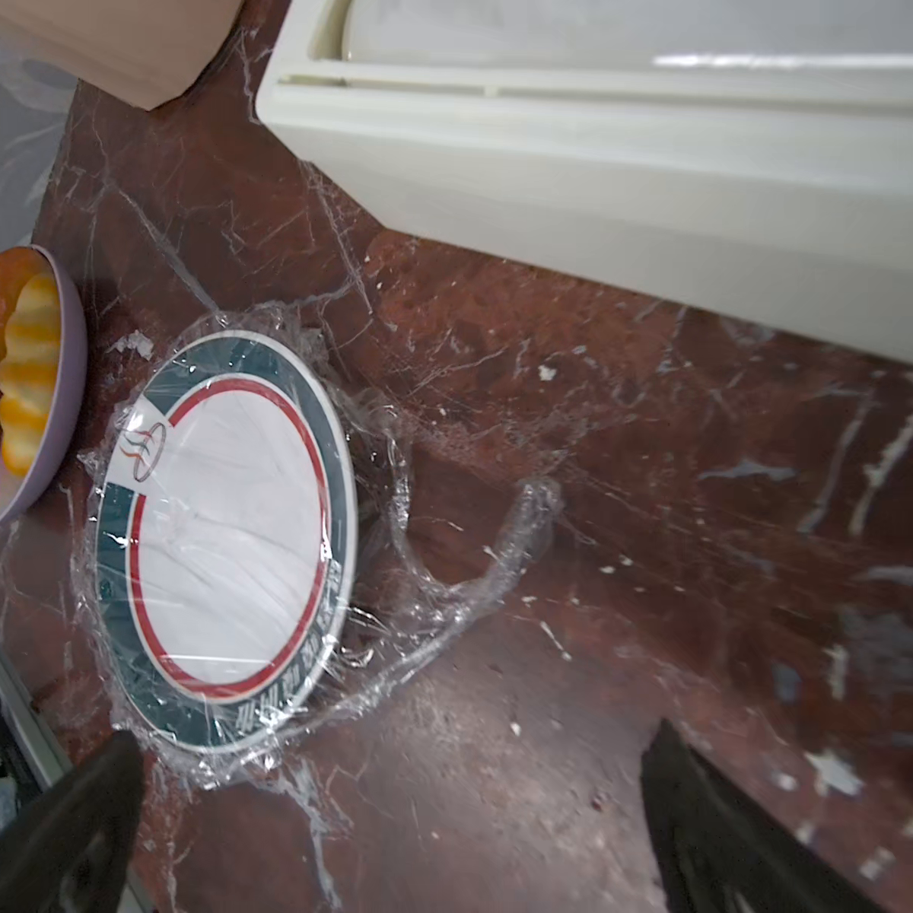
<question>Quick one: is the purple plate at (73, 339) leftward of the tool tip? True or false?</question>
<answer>True.</answer>
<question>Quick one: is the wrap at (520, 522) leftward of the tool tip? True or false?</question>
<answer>False.</answer>
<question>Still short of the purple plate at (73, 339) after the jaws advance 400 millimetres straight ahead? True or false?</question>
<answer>False.</answer>
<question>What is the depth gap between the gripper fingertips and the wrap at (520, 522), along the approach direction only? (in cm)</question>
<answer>About 8.9 centimetres.</answer>
